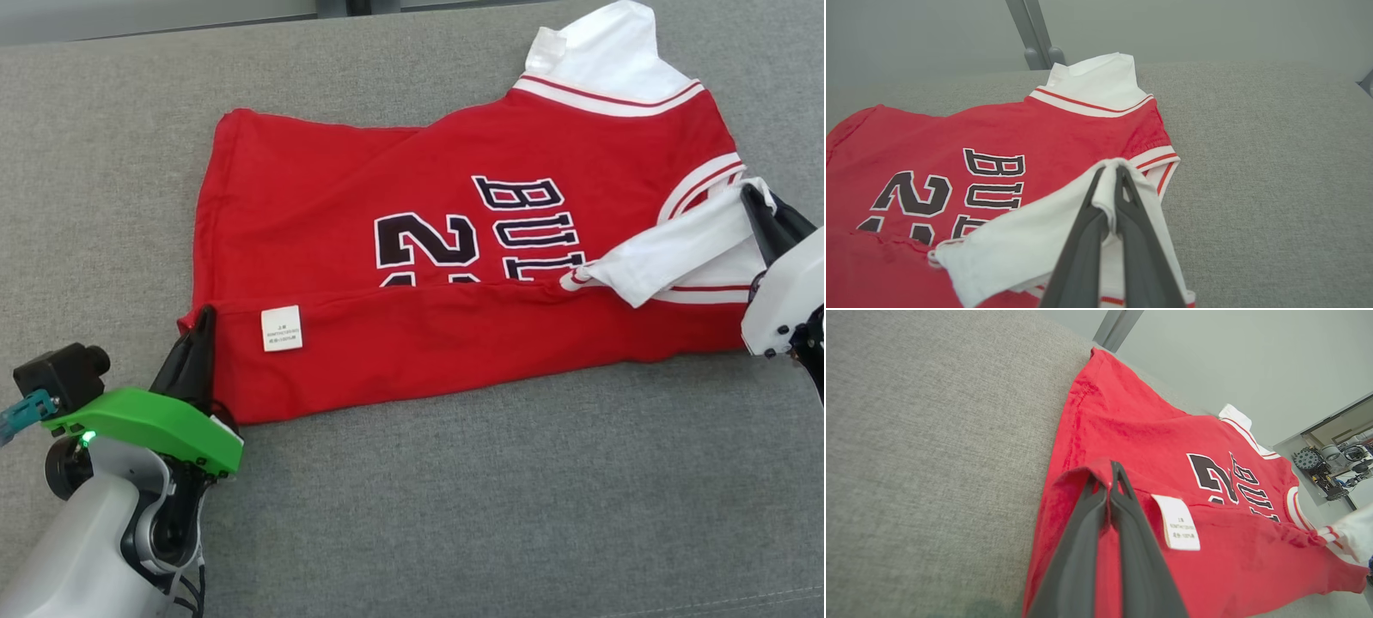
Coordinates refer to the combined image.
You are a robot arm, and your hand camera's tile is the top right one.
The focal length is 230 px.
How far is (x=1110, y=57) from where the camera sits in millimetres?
301

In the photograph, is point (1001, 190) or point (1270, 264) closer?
point (1270, 264)

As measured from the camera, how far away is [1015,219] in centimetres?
13.3

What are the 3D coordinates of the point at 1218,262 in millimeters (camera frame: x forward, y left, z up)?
(171, -92, -83)

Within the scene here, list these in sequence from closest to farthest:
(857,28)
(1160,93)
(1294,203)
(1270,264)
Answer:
(1270,264)
(1294,203)
(1160,93)
(857,28)

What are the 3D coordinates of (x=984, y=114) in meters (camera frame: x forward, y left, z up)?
(0.260, 0.132, 0.045)

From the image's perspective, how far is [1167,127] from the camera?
0.250m

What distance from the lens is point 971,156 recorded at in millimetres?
236

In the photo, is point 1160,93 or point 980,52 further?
point 980,52

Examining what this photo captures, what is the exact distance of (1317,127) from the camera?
0.772 feet

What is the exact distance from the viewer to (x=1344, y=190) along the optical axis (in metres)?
0.193

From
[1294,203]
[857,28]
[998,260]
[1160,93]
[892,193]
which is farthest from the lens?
[857,28]

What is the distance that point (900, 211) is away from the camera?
21.0cm

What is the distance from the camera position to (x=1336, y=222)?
0.586 ft

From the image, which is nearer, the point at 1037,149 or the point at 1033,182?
the point at 1033,182

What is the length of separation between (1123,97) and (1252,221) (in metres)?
0.178

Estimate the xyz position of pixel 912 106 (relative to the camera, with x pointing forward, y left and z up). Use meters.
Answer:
(0.320, 0.266, 0.068)

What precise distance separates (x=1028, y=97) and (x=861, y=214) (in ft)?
0.668

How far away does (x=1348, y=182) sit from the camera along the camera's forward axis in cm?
19.7

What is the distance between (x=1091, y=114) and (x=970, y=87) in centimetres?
20.8

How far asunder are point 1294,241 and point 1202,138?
11.7 centimetres

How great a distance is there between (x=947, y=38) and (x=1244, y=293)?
0.801 metres

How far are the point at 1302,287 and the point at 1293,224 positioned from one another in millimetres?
47
